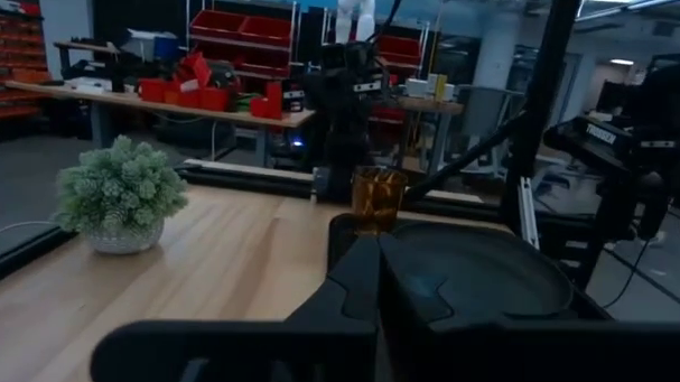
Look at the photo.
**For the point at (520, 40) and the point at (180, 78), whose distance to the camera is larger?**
The point at (520, 40).

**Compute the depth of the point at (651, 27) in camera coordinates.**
398 centimeters.

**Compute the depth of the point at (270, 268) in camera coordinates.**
48 centimeters.

